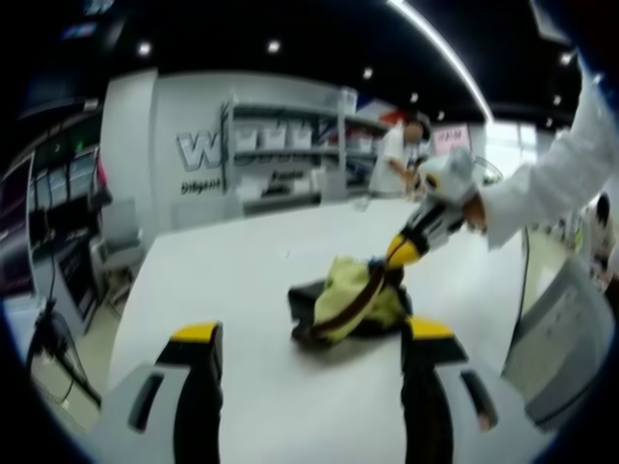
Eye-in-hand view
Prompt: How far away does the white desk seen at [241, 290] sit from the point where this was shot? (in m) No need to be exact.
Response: Its depth is about 0.42 metres.

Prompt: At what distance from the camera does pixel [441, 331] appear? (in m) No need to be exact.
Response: It's about 0.08 metres away.

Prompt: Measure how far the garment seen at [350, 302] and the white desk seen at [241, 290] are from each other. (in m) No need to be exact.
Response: Looks like 0.27 metres.

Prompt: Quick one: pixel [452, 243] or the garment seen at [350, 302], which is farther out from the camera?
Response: Pixel [452, 243] is the more distant one.

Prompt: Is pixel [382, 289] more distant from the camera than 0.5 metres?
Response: no

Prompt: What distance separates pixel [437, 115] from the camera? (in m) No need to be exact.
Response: About 4.21 metres from the camera.

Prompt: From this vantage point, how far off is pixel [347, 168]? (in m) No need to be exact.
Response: 3.60 metres, roughly.

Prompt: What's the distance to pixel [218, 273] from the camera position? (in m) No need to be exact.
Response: 0.49 metres, roughly.

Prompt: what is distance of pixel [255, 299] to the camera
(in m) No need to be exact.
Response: It's roughly 0.39 metres from the lens.

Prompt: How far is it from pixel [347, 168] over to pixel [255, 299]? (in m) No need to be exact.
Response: 3.54 metres

